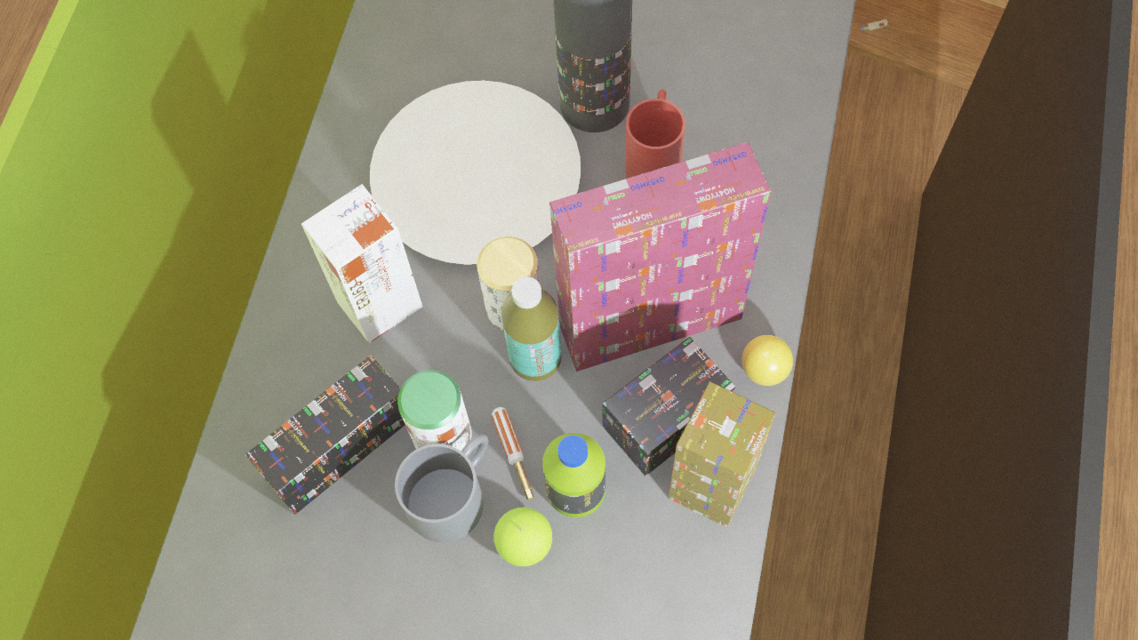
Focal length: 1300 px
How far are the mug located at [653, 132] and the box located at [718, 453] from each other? 1.6 feet or so.
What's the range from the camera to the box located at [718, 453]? 4.1 feet or so.
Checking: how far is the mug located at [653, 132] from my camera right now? Depth: 5.2 feet.
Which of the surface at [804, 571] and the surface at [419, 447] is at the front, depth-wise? It's the surface at [419, 447].
